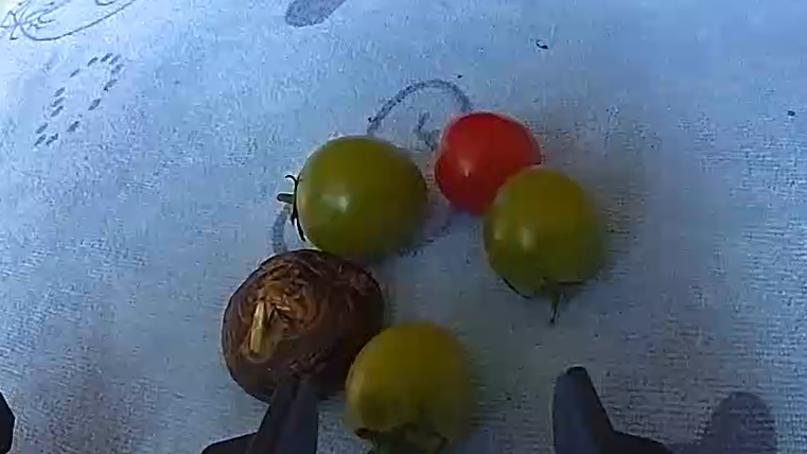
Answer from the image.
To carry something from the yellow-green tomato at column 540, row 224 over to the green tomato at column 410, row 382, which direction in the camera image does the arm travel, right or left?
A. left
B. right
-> A.
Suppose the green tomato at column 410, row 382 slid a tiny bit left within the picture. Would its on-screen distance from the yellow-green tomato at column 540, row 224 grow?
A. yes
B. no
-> A.
